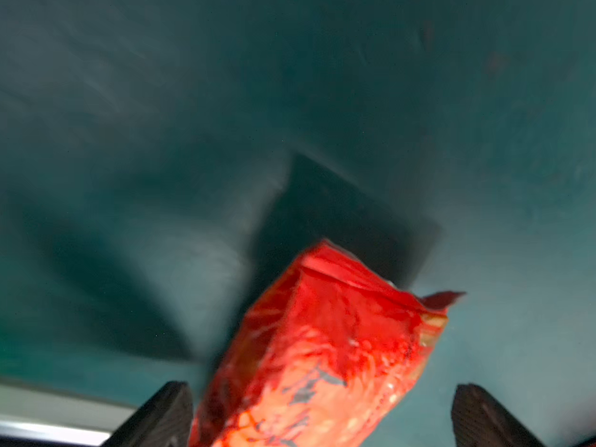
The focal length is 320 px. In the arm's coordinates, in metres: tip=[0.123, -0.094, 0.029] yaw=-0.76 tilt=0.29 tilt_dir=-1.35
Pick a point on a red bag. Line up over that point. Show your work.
Red bag: pixel (326, 356)
Where the gripper would land: (323, 402)
Gap right in the image ≈ 0.000 m
Gap up in the image ≈ 0.026 m
Image right, in the arm's axes = (cos(yaw), sin(yaw)) = (cos(-0.76), sin(-0.76)) = (0.725, -0.689)
Image up, in the arm's axes = (-sin(yaw), cos(yaw)) = (0.689, 0.725)
Move = gap right * image right + gap up * image up = 0.000 * (0.725, -0.689) + 0.026 * (0.689, 0.725) = (0.018, 0.019) m
New position = tip + move = (0.123, -0.094) + (0.018, 0.019) = (0.141, -0.075) m
Length of the move = sqrt(0.018^2 + 0.019^2) = 0.026 m
Already lined up (within 0.02 m)? 0.026 >= 0.02, so no
